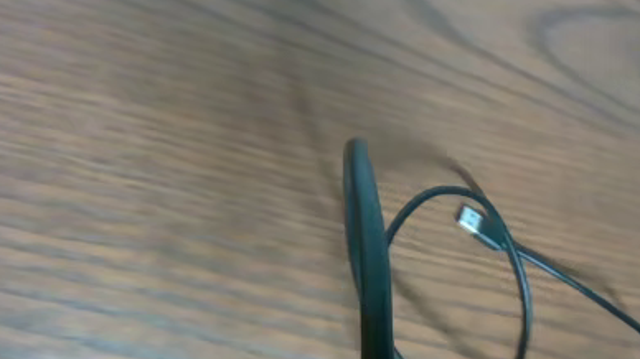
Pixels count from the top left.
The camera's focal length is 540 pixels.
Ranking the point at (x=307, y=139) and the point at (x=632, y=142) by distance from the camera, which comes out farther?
The point at (x=632, y=142).
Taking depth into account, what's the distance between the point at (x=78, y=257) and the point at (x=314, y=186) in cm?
Approximately 11.8 centimeters.
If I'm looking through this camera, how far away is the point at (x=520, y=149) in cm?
Approximately 32.7 centimeters.
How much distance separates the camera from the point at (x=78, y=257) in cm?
Approximately 25.8 centimeters.
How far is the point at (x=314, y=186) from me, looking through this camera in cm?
Approximately 29.1 centimeters.
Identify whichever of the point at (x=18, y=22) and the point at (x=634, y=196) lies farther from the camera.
The point at (x=634, y=196).
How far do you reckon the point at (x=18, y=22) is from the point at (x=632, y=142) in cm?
Approximately 36.7 centimeters.
